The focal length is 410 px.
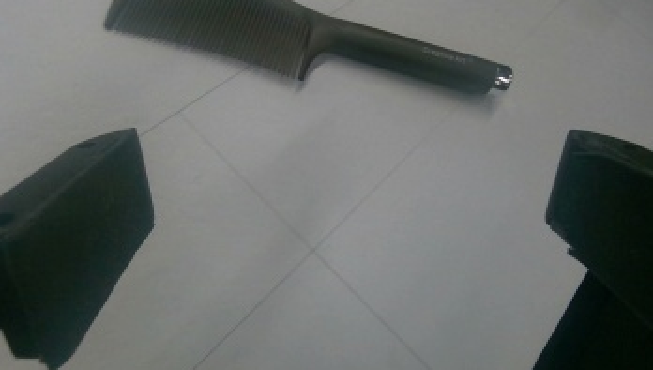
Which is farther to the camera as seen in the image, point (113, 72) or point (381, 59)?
point (381, 59)

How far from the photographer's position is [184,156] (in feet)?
0.618

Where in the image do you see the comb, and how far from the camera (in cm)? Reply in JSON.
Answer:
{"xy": [301, 29], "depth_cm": 22.1}

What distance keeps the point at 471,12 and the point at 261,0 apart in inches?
5.60

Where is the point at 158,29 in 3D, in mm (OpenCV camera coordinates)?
(-88, -81, 210)

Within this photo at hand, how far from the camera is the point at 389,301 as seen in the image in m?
0.183

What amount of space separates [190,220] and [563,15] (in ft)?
0.960

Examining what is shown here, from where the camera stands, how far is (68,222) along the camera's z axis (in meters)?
0.065

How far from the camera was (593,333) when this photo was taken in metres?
0.200

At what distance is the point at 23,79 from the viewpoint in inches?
7.28

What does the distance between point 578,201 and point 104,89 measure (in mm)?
198

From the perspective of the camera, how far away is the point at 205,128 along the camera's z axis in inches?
7.71

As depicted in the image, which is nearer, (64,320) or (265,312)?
(64,320)

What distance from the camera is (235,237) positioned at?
17.9 cm

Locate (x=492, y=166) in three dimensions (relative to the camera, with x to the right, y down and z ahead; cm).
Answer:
(9.2, -1.0, 22.6)

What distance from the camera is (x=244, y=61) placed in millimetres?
214
